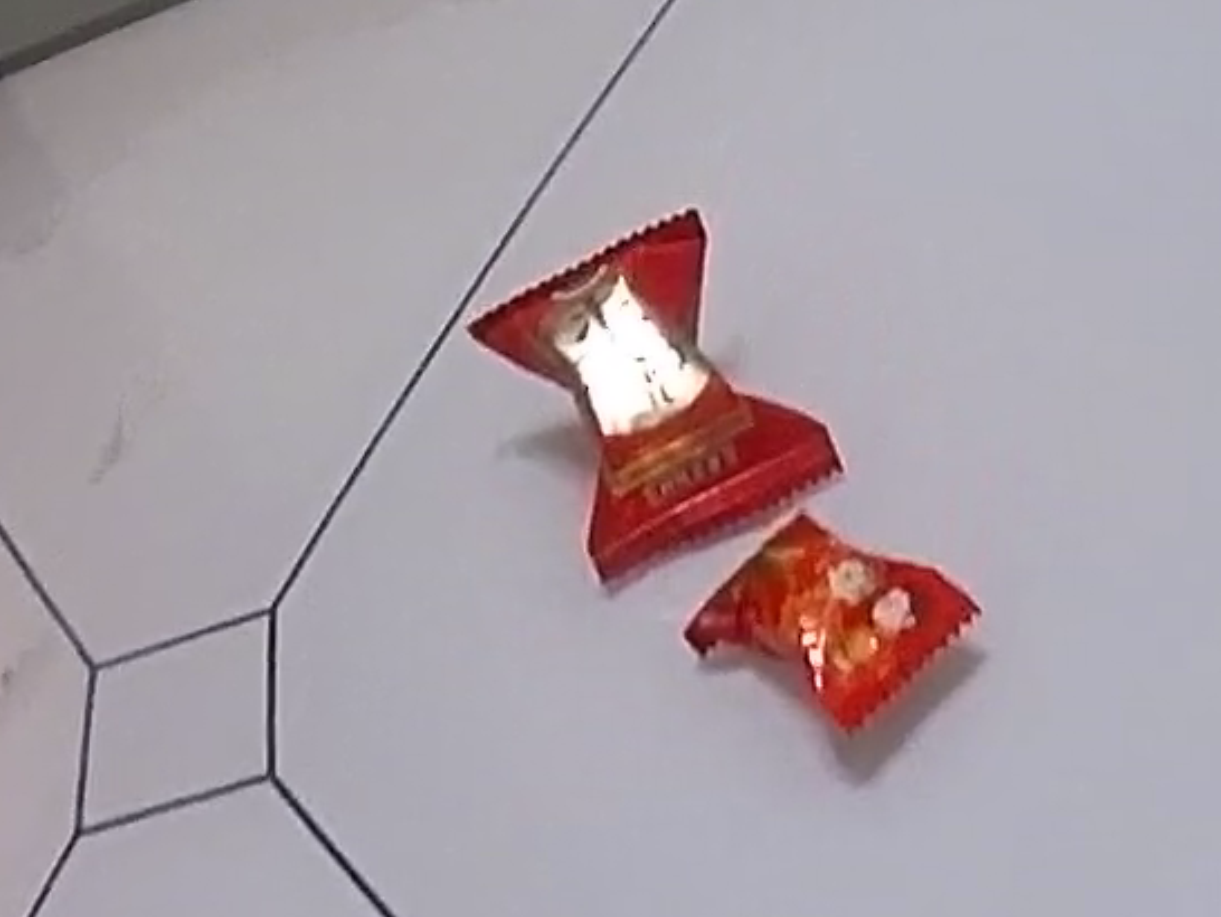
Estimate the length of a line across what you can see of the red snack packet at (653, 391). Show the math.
Real size ~ 6.1 cm
Endpoints: (586, 261), (726, 529)
Size in pixels = sqrt((726 - 586)**2 + (529 - 261)**2) = 302 px
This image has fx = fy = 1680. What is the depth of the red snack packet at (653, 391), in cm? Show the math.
Depth = focal length * real size / size in pixels = 1680 * 6.1 / 302 = 33.9 cm
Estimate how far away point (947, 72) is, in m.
0.419
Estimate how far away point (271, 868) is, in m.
0.299
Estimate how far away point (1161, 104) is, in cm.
39.1
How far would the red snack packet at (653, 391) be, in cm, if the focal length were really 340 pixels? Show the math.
Depth = focal length * real size / size in pixels = 340 * 6.1 / 302 = 6.9 cm
